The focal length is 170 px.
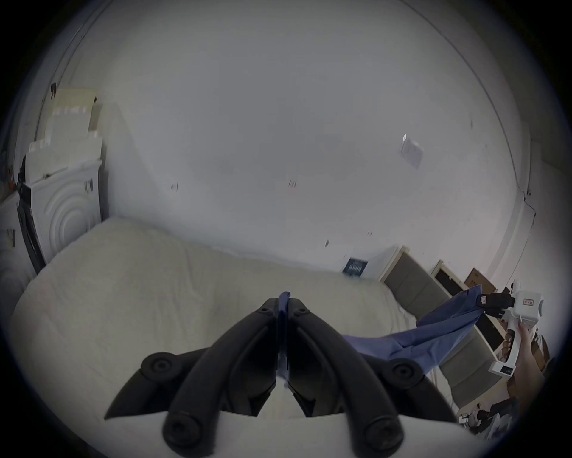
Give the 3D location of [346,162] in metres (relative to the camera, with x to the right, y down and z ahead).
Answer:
(0.328, -0.370, 0.841)

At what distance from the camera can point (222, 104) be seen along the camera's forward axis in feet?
2.14

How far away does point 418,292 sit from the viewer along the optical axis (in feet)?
2.60

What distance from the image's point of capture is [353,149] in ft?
2.67

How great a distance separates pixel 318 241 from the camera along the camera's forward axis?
1.03 m

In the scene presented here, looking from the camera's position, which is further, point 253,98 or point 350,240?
point 350,240

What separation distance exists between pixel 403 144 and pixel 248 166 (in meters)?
0.96

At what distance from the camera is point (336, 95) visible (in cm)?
67.7

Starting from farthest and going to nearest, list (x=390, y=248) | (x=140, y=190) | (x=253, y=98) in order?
(x=390, y=248) → (x=140, y=190) → (x=253, y=98)

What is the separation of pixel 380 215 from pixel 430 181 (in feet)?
1.77

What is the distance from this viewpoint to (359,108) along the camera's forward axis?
28.02 inches

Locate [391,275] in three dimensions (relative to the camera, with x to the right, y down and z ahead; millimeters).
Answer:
(782, 342, 1078)

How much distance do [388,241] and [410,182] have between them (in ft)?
1.49

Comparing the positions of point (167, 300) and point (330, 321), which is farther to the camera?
point (330, 321)

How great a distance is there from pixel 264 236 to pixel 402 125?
111.2cm

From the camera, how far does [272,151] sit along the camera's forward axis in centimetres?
78.6

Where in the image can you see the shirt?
(433, 337)

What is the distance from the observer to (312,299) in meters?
0.78
